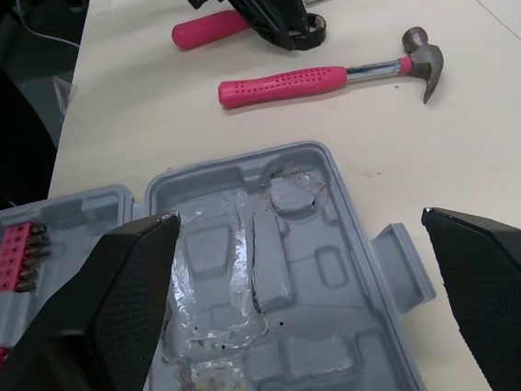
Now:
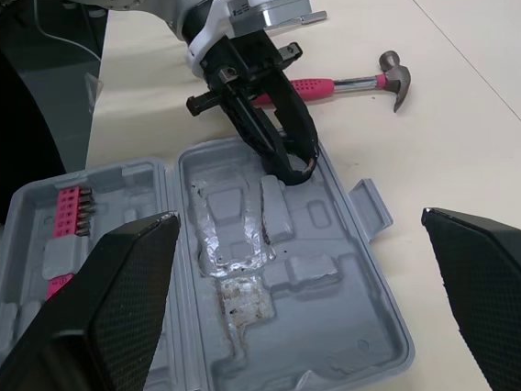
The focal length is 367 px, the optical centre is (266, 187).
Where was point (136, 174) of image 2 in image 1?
[98, 209]
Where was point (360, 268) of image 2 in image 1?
[385, 353]
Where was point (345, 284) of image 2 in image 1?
[364, 376]
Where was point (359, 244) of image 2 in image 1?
[384, 317]
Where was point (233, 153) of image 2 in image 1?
[222, 178]
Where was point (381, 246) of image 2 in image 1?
[415, 314]
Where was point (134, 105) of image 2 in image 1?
[113, 114]
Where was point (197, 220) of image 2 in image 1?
[170, 272]
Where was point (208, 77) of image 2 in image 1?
moved
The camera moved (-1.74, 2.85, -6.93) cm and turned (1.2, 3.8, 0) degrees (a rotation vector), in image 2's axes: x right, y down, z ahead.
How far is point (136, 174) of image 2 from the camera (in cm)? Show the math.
Same point in image 1: (98, 209)
Lens distortion: small
With the camera's turn undone = (98, 209) rotated by (-1.2, -3.8, 0) degrees = (67, 218)
Disparity in x = 67 − 136 = -69 px
Pixels from centre = 67 − 266 = -199 px
Depth = (focal length × move right − pixels from centre × move ahead) ÷ disparity = (367 × (-1.74) − (-199) × (-6.93)) ÷ (-69) = (-638.58 − 1379.07) ÷ (-69) = -2017.65 ÷ (-69) = 29.2 cm
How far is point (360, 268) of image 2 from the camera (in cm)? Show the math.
Same point in image 1: (385, 353)
Lens distortion: small
With the camera's turn undone = (385, 353) rotated by (-1.2, -3.8, 0) degrees = (360, 359)
Disparity in y = 359 − 268 = 91 px
Pixels from centre = 359 − 187 = 172 px
Depth = (focal length × move down − pixels from centre × move ahead) ÷ disparity = (367 × 2.85 − 172 × (-6.93)) ÷ 91 = (1045.95 − (-1191.96)) ÷ 91 = 2237.91 ÷ 91 = 24.6 cm
